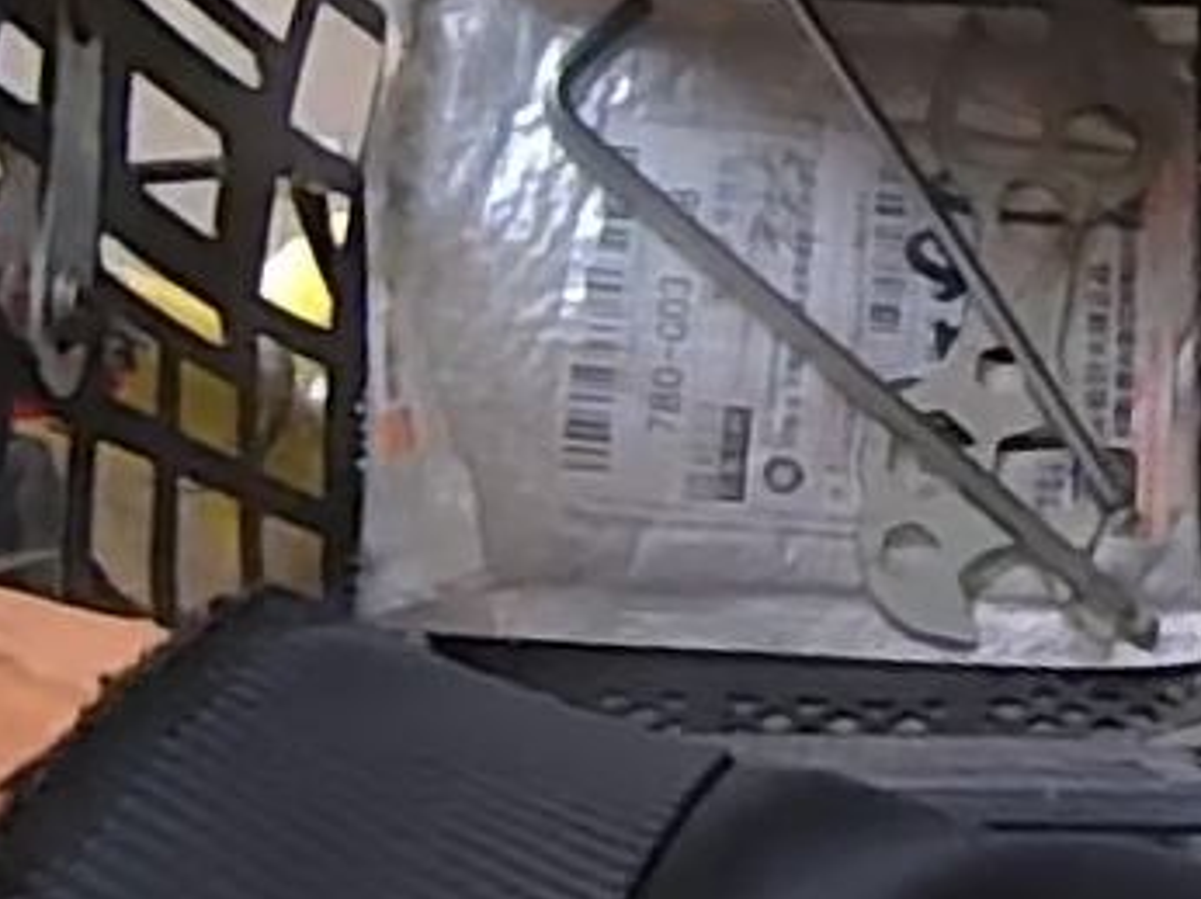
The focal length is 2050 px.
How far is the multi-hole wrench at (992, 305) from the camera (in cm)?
38.7
